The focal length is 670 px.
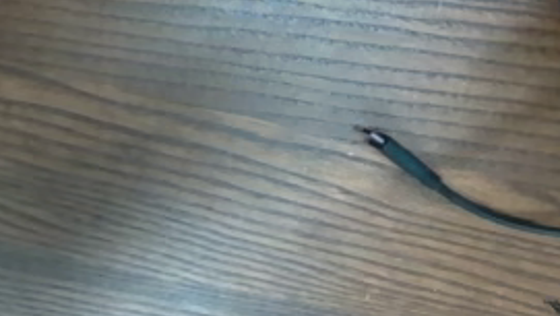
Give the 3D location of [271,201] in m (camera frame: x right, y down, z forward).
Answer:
(-0.004, 0.017, 0.275)

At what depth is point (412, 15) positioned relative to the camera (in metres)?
0.27

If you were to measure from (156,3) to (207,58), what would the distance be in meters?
0.03

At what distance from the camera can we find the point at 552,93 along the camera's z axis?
286 mm

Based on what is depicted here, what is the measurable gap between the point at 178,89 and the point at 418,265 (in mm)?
128

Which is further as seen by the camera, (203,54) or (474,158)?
(474,158)

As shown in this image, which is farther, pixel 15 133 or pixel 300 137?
pixel 300 137

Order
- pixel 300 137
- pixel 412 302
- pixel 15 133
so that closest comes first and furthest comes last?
pixel 15 133 < pixel 300 137 < pixel 412 302

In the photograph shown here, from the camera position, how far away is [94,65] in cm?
24.8

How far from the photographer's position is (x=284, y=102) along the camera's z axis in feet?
0.87

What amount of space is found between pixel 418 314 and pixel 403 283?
0.02 m

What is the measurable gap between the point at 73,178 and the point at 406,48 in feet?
0.46

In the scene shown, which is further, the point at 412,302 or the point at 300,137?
the point at 412,302

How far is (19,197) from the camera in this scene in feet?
0.84

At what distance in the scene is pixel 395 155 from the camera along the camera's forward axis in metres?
0.28

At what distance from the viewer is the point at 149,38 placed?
9.82 inches

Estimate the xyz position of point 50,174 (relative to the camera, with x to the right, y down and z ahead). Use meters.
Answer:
(-0.089, 0.006, 0.256)

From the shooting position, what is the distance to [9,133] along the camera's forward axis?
24.9cm

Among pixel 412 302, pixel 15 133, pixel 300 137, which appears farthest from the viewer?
pixel 412 302

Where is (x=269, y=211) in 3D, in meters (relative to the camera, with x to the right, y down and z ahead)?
(-0.005, 0.022, 0.276)

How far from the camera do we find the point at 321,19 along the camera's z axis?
26.0 cm

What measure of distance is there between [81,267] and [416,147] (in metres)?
0.14

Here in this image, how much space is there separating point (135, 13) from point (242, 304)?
12.8 cm
